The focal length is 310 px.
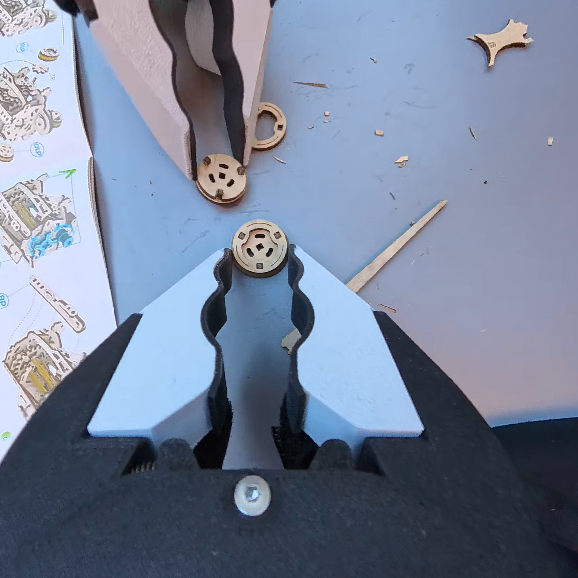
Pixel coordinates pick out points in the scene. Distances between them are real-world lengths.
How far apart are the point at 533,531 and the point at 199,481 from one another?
0.177 feet

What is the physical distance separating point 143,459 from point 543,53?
241 millimetres

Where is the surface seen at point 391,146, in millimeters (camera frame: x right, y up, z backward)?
(52, 73, -161)

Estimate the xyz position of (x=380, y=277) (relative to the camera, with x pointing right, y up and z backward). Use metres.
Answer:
(0.043, 0.006, -0.154)

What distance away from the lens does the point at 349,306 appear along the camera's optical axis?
0.325 feet

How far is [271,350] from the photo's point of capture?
0.151m

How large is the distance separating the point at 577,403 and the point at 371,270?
0.334ft

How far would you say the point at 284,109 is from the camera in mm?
164

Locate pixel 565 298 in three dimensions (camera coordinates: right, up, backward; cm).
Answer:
(12.3, -0.4, -15.1)

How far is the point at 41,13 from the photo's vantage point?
17.3cm

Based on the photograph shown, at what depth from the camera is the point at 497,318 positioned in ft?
0.495

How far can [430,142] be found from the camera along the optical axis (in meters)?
0.161

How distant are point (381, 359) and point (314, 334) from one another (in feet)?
0.059

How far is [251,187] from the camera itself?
0.160 metres

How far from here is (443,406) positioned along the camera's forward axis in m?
0.072

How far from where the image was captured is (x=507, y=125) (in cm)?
16.0

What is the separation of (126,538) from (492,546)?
55 millimetres

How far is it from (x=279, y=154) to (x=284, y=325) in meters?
0.089
